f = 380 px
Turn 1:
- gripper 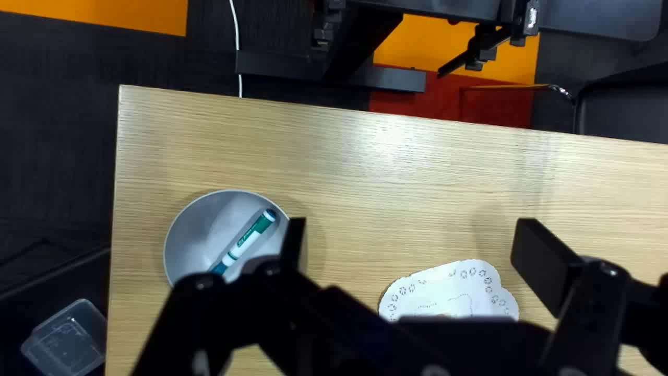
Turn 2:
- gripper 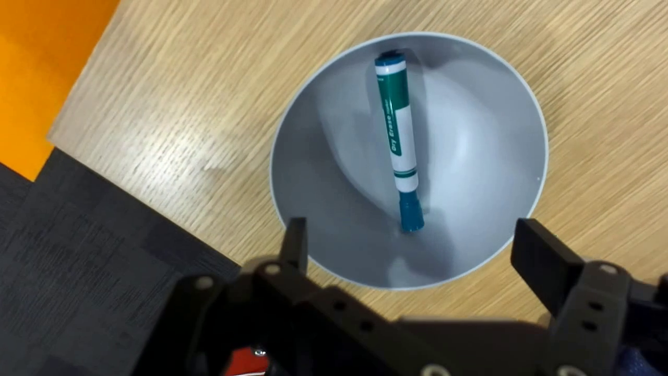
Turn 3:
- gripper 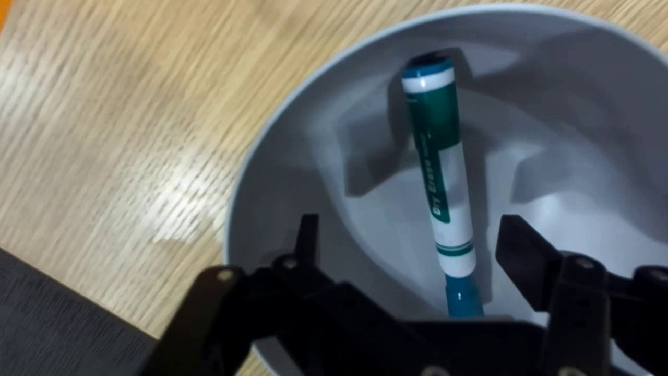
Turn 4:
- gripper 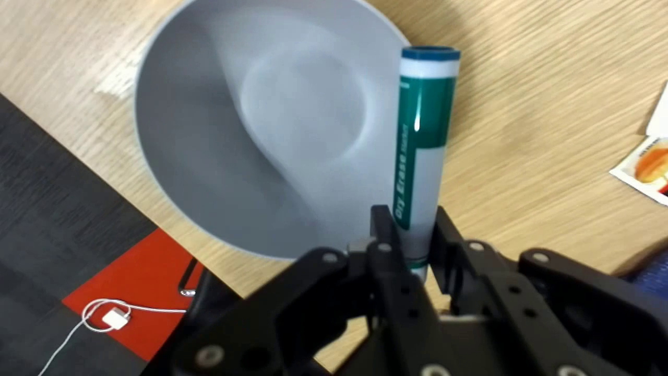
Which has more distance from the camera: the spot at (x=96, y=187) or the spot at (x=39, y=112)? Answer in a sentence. Checking the spot at (x=39, y=112) against the spot at (x=96, y=187), the farther from the camera turns out to be the spot at (x=96, y=187).
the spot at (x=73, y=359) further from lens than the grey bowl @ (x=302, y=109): Yes
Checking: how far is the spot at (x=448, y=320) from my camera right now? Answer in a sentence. From the viewpoint of this photo, the spot at (x=448, y=320) is 96mm away.
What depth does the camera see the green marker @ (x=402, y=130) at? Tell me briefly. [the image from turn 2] The camera is separated from the green marker @ (x=402, y=130) by 260mm.
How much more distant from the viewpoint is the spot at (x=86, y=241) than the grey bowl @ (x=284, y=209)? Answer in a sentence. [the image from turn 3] The additional distance from the camera to the spot at (x=86, y=241), beyond the grey bowl @ (x=284, y=209), is 41mm.
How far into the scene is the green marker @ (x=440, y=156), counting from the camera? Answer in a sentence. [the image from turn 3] The distance between the lens and the green marker @ (x=440, y=156) is 153mm.
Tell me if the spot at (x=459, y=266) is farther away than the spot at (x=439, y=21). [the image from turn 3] Yes
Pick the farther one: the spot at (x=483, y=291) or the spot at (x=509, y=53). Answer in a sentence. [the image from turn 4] Of the spot at (x=483, y=291) and the spot at (x=509, y=53), the more remote from the camera is the spot at (x=509, y=53).
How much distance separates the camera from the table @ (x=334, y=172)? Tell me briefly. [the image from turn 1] The camera is separated from the table @ (x=334, y=172) by 572mm.
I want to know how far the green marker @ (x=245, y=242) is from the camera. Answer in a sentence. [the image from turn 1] Seen from the camera, the green marker @ (x=245, y=242) lies at a depth of 547mm.
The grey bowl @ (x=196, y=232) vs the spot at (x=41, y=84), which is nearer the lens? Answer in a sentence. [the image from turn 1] Between the grey bowl @ (x=196, y=232) and the spot at (x=41, y=84), the one that comes first in depth is the grey bowl @ (x=196, y=232).
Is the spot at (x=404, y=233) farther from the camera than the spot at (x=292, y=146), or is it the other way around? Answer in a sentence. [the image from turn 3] Between the spot at (x=404, y=233) and the spot at (x=292, y=146), the one lying at greater depth is the spot at (x=404, y=233).
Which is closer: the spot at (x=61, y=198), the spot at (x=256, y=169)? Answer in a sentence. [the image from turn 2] Weighing the spot at (x=61, y=198) against the spot at (x=256, y=169) for camera distance, the nearer is the spot at (x=256, y=169).
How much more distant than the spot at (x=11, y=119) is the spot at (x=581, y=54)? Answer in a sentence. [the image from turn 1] Behind the spot at (x=11, y=119), at a greater camera distance, sits the spot at (x=581, y=54), by 363mm.
